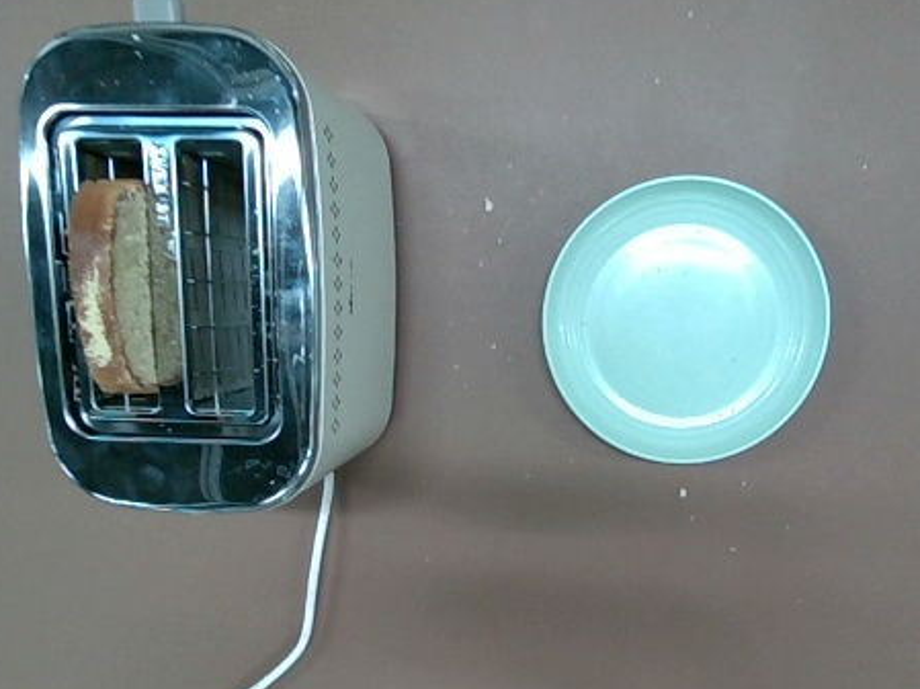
Q: Between saying the toaster is on the photo's right and saying it is on the photo's left, which is the mistake, the first or the second?
A: the first
Q: Splitting the photo down the middle, which half would be safe to throw away if the toaster is needed, right or left?
A: right
